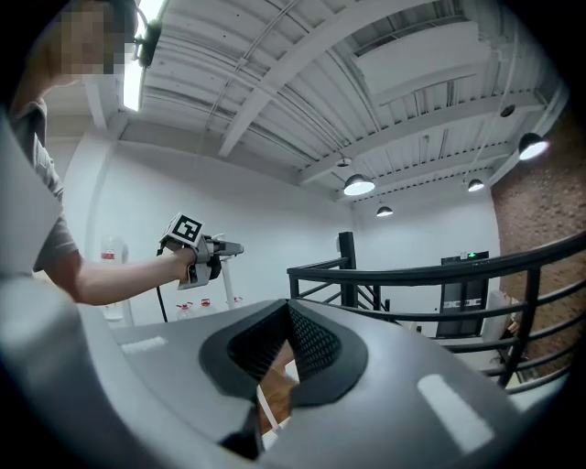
Question: Estimate, in the real 3D scene, the distance from the spot at pixel 228,175 to the spot at pixel 305,240.
(A) 3.9 m (B) 7.2 m (C) 13.3 m (D) 2.1 m
Answer: D

Question: Which is closer: the spot at pixel 305,240, the spot at pixel 232,276?
(A) the spot at pixel 305,240 (B) the spot at pixel 232,276
Answer: B

Question: Checking: how far is the spot at pixel 321,294 from my camera right now?
(A) 2.2 m (B) 3.4 m (C) 8.1 m (D) 5.2 m
Answer: B

